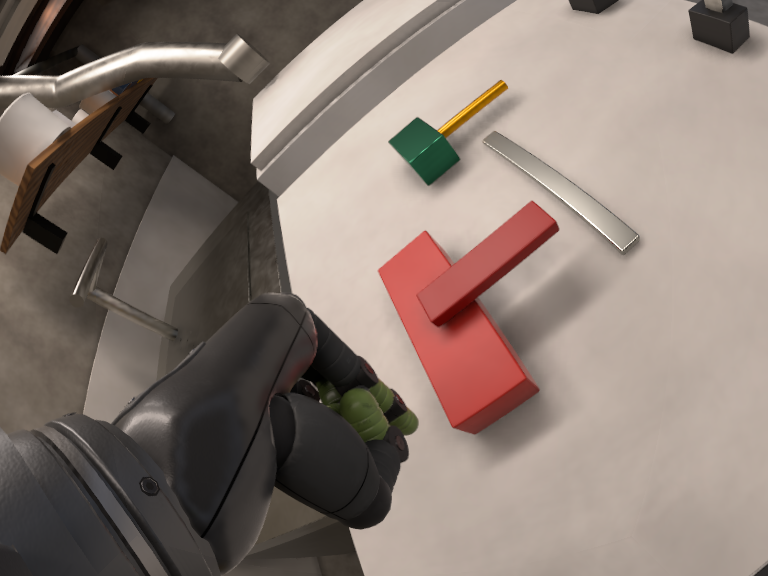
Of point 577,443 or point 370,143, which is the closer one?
point 577,443

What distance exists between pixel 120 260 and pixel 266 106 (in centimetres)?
118.4

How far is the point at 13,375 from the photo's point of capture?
0.79 m

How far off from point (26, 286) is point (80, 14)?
240.0cm

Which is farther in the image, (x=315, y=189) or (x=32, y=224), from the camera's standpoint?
(x=32, y=224)

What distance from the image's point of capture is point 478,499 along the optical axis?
10.44 inches

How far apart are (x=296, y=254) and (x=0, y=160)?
1339mm

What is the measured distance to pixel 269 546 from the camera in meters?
0.61

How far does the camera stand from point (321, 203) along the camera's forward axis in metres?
0.66

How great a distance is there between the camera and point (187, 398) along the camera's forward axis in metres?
0.07

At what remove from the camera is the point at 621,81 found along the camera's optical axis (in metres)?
0.36

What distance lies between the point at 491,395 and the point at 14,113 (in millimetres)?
1666

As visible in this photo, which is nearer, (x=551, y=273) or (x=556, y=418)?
(x=556, y=418)

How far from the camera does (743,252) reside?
20.4 cm

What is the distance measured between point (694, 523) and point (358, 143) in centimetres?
75.1

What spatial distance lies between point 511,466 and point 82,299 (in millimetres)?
986

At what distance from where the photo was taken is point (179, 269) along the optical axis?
1969 mm

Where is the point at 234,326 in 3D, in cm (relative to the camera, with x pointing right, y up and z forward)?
(-4.8, -1.2, 11.0)

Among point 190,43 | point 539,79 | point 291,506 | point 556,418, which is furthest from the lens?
point 190,43

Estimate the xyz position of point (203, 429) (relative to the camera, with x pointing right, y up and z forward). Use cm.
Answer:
(-3.9, -3.0, 6.8)

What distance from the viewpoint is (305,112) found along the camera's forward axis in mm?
863

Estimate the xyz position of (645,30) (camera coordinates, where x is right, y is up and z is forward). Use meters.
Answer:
(0.402, 0.396, 0.362)

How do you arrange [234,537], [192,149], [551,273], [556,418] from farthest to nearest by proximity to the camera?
[192,149]
[551,273]
[556,418]
[234,537]
